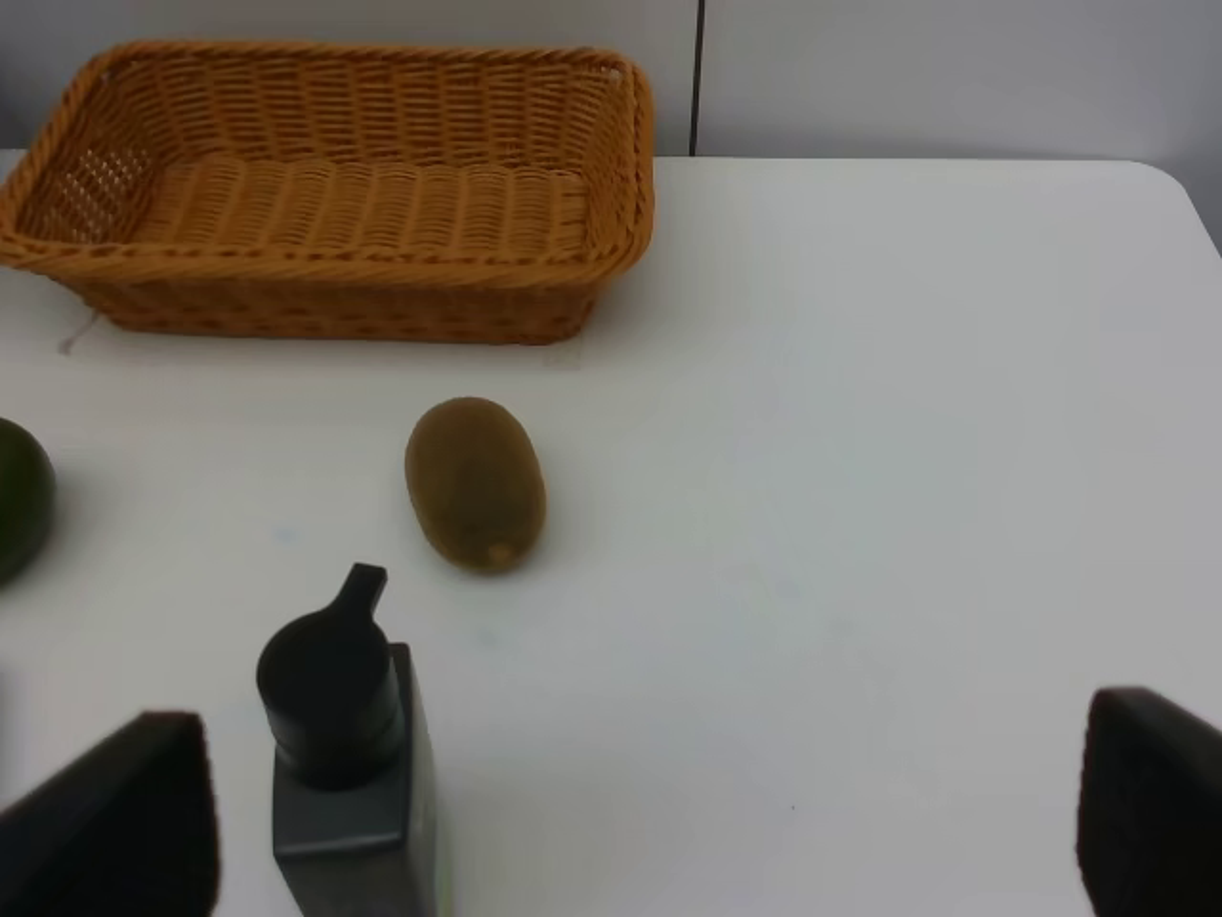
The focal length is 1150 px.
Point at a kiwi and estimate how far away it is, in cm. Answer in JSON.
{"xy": [478, 491], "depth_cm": 44.3}
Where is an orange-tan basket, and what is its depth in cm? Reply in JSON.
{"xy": [210, 186], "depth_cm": 65.1}
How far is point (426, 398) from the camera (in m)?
0.54
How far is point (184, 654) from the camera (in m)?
0.44
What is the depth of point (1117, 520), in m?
0.48
